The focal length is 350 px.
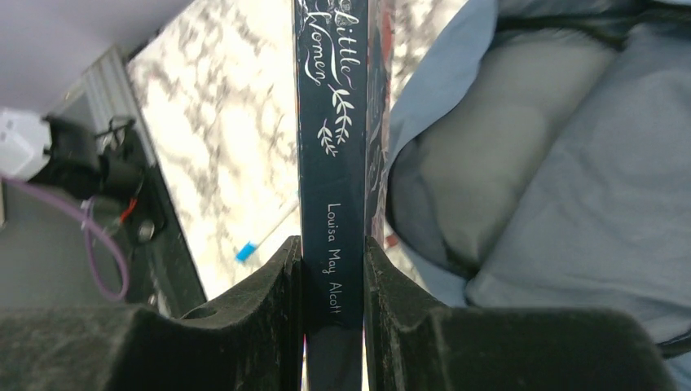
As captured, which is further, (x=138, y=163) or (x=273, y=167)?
(x=138, y=163)

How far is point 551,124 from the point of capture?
1.115 feet

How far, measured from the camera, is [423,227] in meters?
0.339

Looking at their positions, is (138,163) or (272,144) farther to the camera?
(138,163)

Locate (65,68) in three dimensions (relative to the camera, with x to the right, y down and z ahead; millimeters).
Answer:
(-517, -237, 639)

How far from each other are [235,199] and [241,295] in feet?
1.368

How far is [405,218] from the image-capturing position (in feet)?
1.091

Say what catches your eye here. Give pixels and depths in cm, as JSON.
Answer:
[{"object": "book", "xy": [330, 163], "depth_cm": 10.9}]

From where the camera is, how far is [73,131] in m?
0.445

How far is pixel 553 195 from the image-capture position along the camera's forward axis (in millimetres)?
288

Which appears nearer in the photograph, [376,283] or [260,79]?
[376,283]

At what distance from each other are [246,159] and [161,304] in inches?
9.15

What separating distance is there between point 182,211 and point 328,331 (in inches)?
17.81

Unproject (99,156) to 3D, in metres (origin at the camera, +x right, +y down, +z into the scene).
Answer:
(-0.342, -0.057, 0.481)

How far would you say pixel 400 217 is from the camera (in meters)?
0.331

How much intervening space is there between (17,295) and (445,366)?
824 mm

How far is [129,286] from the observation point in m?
0.513

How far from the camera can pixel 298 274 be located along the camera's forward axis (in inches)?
4.38
